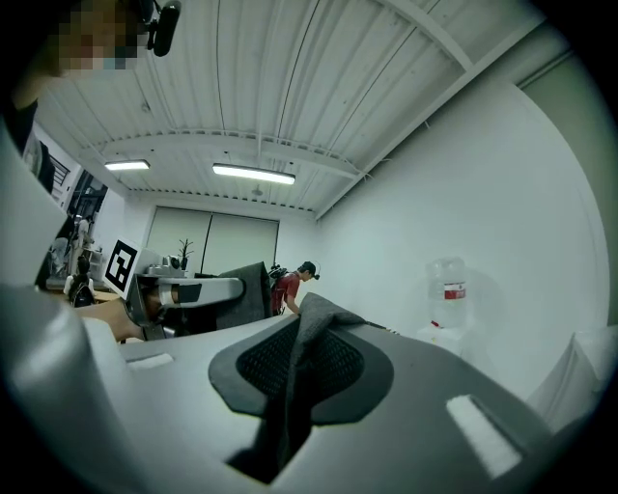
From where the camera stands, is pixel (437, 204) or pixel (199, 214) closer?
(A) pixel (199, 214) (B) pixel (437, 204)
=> (B) pixel (437, 204)
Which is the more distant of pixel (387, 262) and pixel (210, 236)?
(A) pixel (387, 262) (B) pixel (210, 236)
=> (B) pixel (210, 236)
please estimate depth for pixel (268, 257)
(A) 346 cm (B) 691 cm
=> (A) 346 cm
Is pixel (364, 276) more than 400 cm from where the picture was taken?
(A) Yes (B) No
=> (B) No
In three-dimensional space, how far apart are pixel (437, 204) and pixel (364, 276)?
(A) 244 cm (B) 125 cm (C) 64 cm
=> (B) 125 cm
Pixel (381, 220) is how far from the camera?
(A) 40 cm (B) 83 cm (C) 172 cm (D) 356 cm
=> (C) 172 cm
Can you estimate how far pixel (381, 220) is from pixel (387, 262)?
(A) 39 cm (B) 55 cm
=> (B) 55 cm
